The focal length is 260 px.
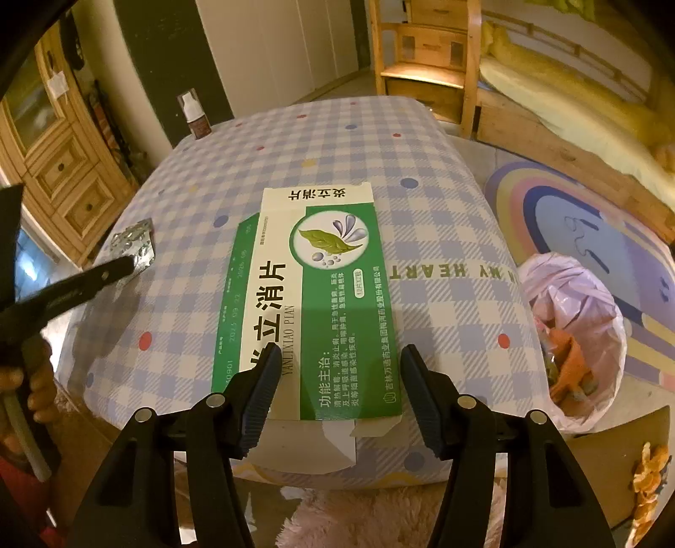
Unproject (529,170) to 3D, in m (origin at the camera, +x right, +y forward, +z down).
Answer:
(0.841, 0.850, -0.523)

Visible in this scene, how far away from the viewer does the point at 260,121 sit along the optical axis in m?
0.332

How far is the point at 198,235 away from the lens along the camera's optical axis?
0.655 feet

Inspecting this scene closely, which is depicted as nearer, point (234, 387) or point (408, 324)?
point (234, 387)

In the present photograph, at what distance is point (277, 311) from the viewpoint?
0.140 metres

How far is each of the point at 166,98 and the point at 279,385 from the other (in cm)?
120.0

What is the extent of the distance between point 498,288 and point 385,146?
0.182 m

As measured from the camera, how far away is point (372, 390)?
0.381 feet

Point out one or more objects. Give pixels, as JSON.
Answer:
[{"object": "pink bag", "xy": [578, 337]}]

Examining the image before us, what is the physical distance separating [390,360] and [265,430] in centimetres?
7.2

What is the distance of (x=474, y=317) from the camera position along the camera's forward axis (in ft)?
0.435

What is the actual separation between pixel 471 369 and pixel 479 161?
109.8cm

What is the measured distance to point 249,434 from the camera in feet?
0.218

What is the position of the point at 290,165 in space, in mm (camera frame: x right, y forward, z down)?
(-50, 236, -121)

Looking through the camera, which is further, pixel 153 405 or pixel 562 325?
pixel 562 325

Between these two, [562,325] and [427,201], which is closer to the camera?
[427,201]

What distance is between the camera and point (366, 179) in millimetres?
207

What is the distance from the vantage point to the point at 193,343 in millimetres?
145
